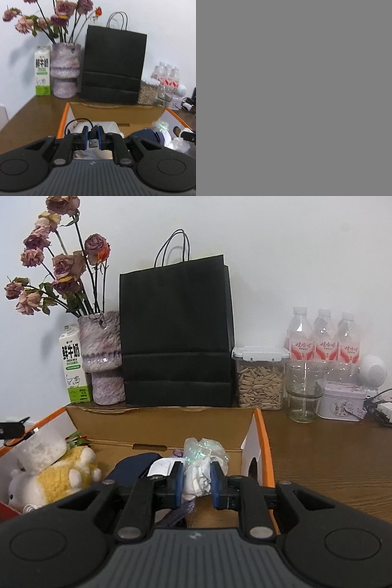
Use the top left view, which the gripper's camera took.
Prompt: how far away is the spot at pixel column 32, row 46 from the camera in this shot
Tell me briefly.
Response: The spot at pixel column 32, row 46 sits about 49.2 centimetres away.

Prompt: how far away is the spot at pixel column 27, row 76 from the camera in this shot
Tell me briefly.
Response: The spot at pixel column 27, row 76 sits about 55.5 centimetres away.

Prompt: how far away is the spot at pixel column 89, row 15 from the camera in this shot
Tell me briefly.
Response: The spot at pixel column 89, row 15 sits about 44.8 centimetres away.

Prompt: how far away is the spot at pixel column 39, row 122 from the camera in this shot
Tell me briefly.
Response: The spot at pixel column 39, row 122 sits about 31.4 centimetres away.

Prompt: how far away is the spot at pixel column 131, row 101 from the camera in this shot
Tell me briefly.
Response: The spot at pixel column 131, row 101 sits about 50.7 centimetres away.

Prompt: how far away is the spot at pixel column 73, row 58 from the camera in this shot
Tell me briefly.
Response: The spot at pixel column 73, row 58 sits about 43.2 centimetres away.

